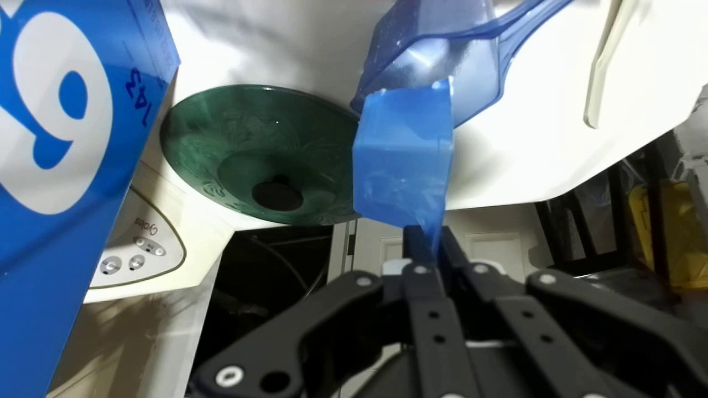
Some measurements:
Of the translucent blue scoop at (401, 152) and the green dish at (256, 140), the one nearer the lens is the translucent blue scoop.
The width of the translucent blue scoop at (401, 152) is 3.9 centimeters.
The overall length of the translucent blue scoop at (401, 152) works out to 6.1 centimeters.
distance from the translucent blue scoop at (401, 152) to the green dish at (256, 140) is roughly 23.5 centimeters
